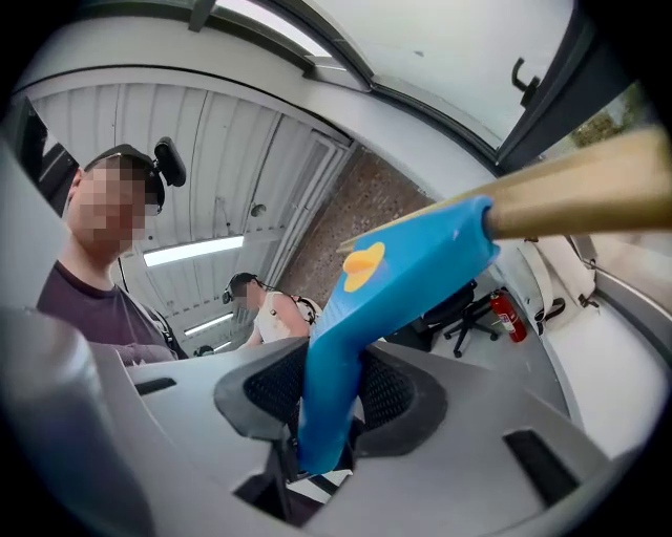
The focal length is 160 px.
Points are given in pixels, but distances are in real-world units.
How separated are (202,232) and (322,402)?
220.8 centimetres

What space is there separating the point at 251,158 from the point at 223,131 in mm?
428

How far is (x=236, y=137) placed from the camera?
1146mm

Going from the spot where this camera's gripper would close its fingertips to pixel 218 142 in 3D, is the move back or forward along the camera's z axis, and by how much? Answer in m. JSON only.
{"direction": "forward", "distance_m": 0.954}

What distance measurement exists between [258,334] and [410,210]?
1.847m

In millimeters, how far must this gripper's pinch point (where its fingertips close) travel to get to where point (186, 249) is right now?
1849

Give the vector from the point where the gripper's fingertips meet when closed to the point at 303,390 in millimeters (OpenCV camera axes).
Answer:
(-12, 26, -25)

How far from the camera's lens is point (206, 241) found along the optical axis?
4.443ft

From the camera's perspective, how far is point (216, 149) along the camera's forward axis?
109.6cm

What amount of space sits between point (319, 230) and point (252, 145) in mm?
1417

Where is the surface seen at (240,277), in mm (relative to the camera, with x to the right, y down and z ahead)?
(-584, 85, 905)

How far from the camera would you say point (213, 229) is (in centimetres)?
165.3

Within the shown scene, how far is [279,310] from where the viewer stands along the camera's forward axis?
918 mm

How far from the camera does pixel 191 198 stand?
4.016ft

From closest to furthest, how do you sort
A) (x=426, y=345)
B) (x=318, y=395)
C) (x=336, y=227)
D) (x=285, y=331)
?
(x=318, y=395) < (x=285, y=331) < (x=426, y=345) < (x=336, y=227)

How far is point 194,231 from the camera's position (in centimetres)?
147.0

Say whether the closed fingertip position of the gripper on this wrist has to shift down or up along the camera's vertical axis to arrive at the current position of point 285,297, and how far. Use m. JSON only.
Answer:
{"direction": "down", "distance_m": 0.161}

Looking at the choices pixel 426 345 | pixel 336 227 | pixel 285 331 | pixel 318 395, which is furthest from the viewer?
pixel 336 227

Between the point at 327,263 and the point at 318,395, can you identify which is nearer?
the point at 318,395

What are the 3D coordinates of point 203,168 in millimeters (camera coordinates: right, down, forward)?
(-1258, -915, 1123)

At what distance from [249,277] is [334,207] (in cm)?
156.8

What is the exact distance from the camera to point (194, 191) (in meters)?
1.206

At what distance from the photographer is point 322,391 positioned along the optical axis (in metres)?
0.075

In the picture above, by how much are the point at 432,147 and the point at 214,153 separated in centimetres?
175.3

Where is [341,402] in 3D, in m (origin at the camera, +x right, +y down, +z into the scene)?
(0.004, 0.081, 0.075)

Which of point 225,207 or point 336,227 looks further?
point 336,227

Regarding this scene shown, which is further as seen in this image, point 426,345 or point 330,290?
point 330,290
